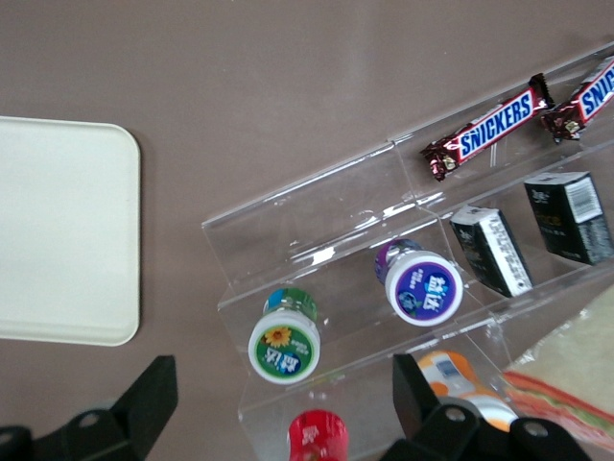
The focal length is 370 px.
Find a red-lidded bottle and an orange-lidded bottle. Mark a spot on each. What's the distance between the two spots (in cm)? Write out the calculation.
Red-lidded bottle: pixel (317, 433), depth ≈ 28.3 cm
Orange-lidded bottle: pixel (460, 379), depth ≈ 26.0 cm
Difference in the image plane ≈ 11.3 cm
Depth difference = 28.3 - 26.0 = 2.3 cm
Distance = √(difference in the image plane² + depth difference²) = √(11.3² + 2.3²) = 11.5 cm
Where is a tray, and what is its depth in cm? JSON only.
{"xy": [67, 231], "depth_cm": 44.3}
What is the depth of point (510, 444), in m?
0.091
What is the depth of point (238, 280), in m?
0.448
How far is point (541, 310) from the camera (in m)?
0.328
